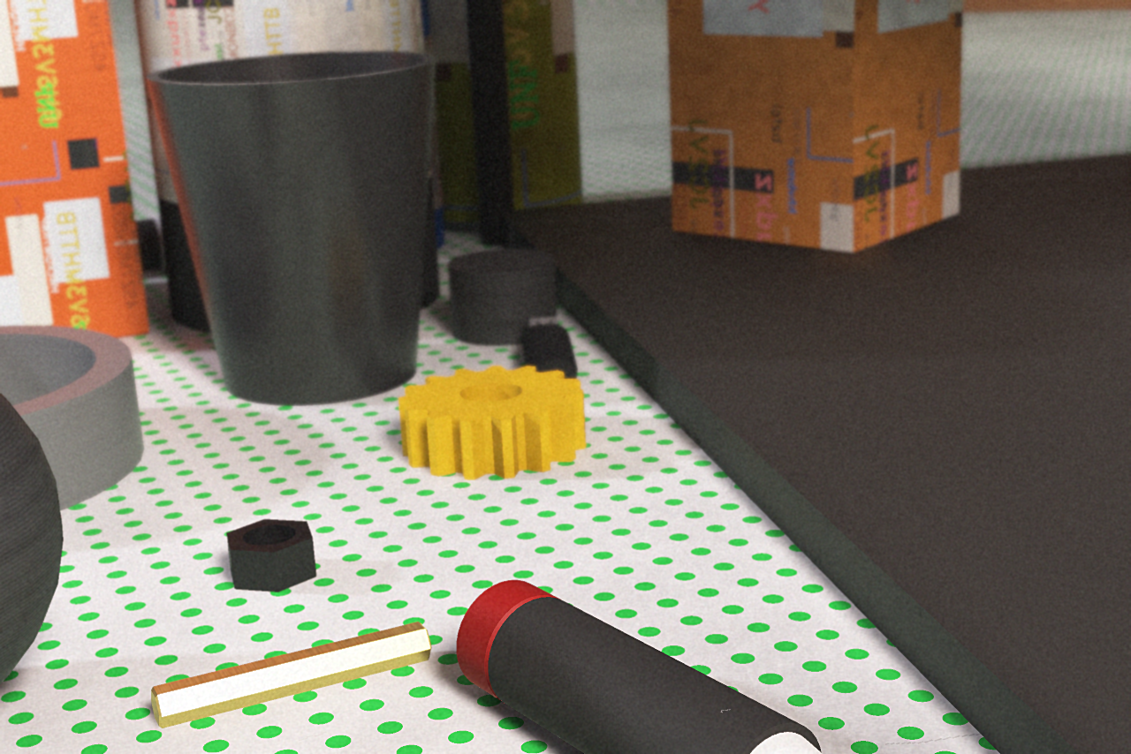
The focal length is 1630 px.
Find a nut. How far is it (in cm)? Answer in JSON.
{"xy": [271, 554], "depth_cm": 31.2}
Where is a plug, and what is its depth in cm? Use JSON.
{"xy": [549, 347], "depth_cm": 43.4}
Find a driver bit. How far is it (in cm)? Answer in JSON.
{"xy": [289, 674], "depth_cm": 27.2}
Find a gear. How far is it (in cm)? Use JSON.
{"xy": [492, 422], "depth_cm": 36.8}
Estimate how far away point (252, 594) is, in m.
0.315
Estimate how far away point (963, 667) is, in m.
0.255
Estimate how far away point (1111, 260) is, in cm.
49.0
